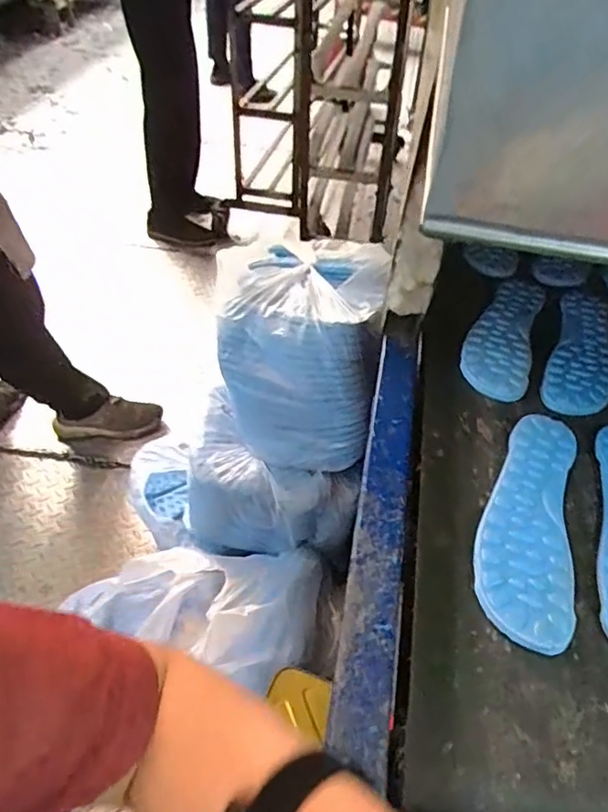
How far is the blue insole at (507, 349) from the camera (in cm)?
69.1
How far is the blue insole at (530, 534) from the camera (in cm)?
51.5
